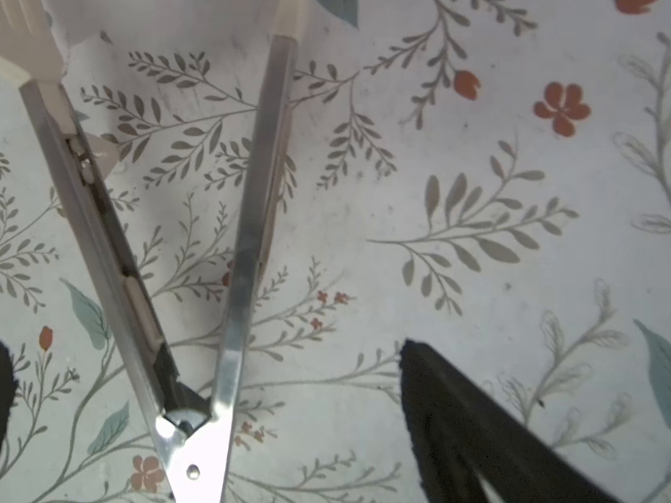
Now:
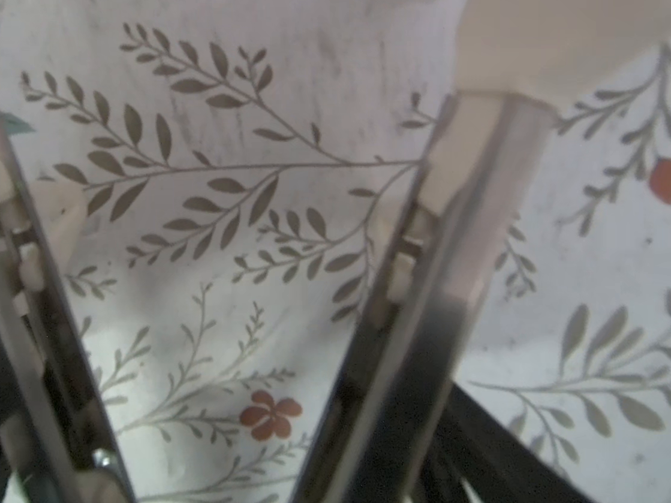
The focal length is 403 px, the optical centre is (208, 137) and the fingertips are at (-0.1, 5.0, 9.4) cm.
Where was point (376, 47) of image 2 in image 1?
[264, 38]
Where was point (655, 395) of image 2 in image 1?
[506, 236]
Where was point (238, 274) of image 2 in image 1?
[207, 184]
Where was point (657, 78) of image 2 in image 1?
[440, 22]
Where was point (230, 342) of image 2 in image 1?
[209, 229]
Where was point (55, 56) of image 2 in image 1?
[96, 76]
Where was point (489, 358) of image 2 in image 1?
[377, 221]
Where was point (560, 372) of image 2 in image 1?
[430, 225]
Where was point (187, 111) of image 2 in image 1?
[167, 93]
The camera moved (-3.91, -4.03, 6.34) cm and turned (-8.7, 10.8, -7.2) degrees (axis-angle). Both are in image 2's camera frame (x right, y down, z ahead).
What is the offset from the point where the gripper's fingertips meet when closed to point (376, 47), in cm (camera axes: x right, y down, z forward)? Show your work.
Match in image 1: (264, 38)
Lens distortion: small
Without the rotation = (264, 38) rotated by (8.7, -10.8, 7.2) degrees = (205, -25)
Parallax in x = 205 - 376 = -171 px
Pixels from centre = 205 - 208 = -3 px
Depth = (focal length * move right - pixels from centre * move ahead) / parallax = (403 * (-3.91) - (-3) * 6.34) / (-171) = (-1575.73 - (-19.02)) / (-171) = -1556.71 / (-171) = 9.1 cm
Right of the camera = (x - centre x) * depth / focal length = (376 - 208) * 9.1 / 403 = 3.8 cm
Down from the camera = (y - centre y) * depth / focal length = (47 - 137) * 9.1 / 403 = -2.0 cm
From the fingertips = (right, down, depth) - fingertips = (3.8, -2.0, 9.1) - (-0.1, 5.0, 9.4) = (3.9, -7.0, -0.3) cm
Between the fingers? no
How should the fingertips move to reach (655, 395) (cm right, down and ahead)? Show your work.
Match in image 1: (506, 236)
Lens distortion: small
Without the rotation = (506, 236) rotated by (8.7, -10.8, 7.2) degrees = (387, 193)
Parallax in x = 387 - 655 = -268 px
Pixels from centre = 387 - 208 = 179 px
Depth = (focal length * move right - pixels from centre * move ahead) / parallax = (403 * (-3.91) - 179 * 6.34) / (-268) = (-1575.73 - 1134.86) / (-268) = -2710.59 / (-268) = 10.1 cm
Right of the camera ~ 11.3 cm
Down from the camera ~ 6.1 cm
From the fingertips = (right, down, depth) - fingertips = (11.3, 6.1, 10.1) - (-0.1, 5.0, 9.4) = (11.4, 1.1, 0.7) cm
Between the fingers? no
